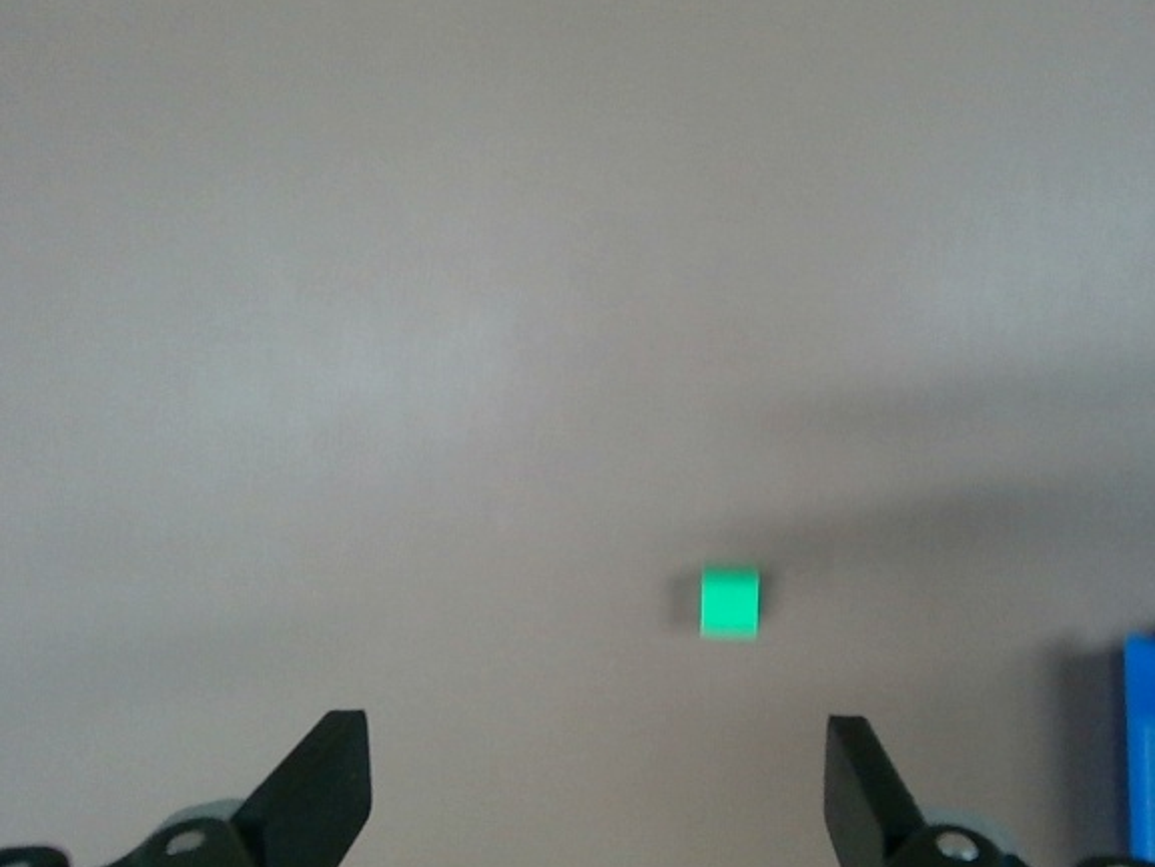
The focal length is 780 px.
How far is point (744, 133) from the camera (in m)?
0.481
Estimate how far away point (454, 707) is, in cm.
51.3
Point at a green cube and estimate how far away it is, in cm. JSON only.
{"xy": [728, 593], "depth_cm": 48.7}
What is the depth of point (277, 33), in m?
0.476
